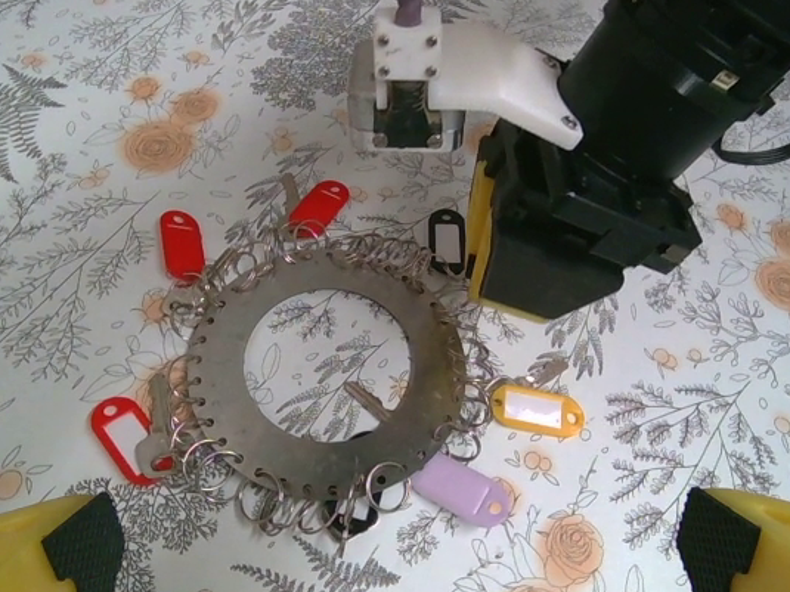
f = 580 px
Q: Suppose the lilac key tag at pixel (470,495) gets towed away from the red-tagged key at pixel (182,241). Which side of the lilac key tag at pixel (470,495) is at the back, right or left?
A: left
Q: To widen the gap between the lilac key tag at pixel (470,495) and the red-tagged key at pixel (182,241) by moving only the red-tagged key at pixel (182,241), should it be shoved right or left in the image?
A: left
Q: Nudging the yellow key tag at pixel (523,409) sideways with fingers on its left side in the camera's view: away from the gripper or toward the gripper?
A: away from the gripper
